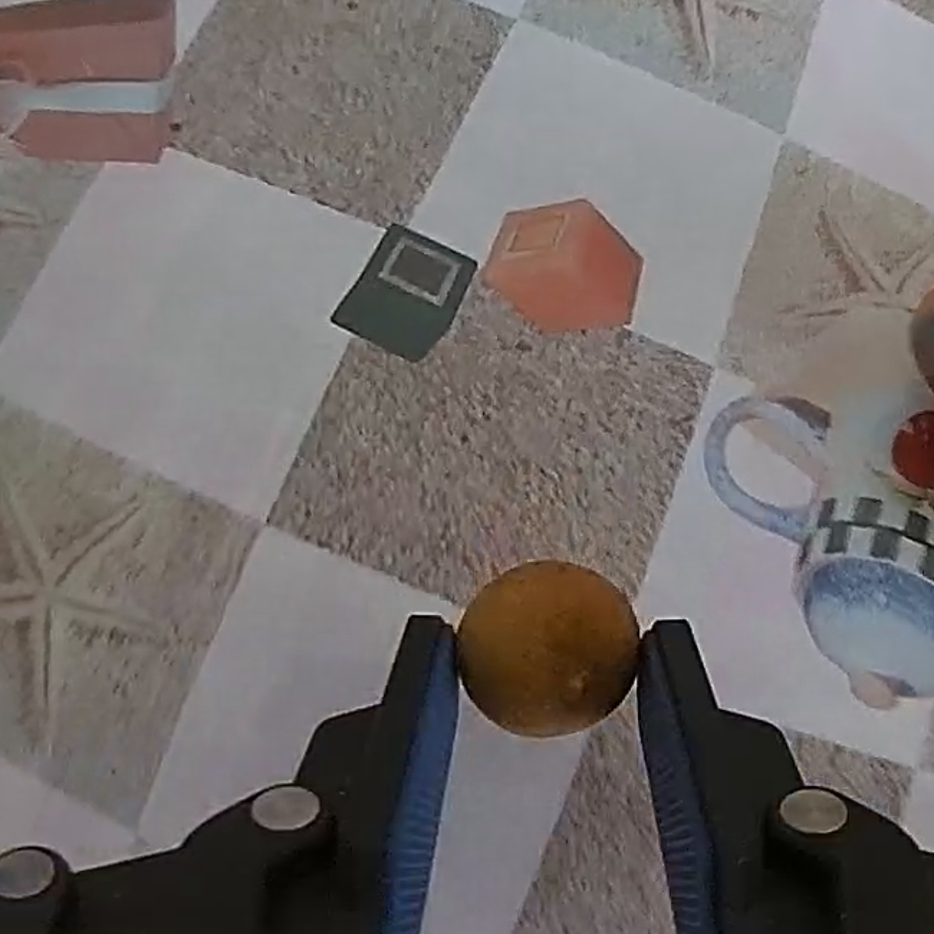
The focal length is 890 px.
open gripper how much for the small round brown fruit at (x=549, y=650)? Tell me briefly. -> Maybe 0.025 m.
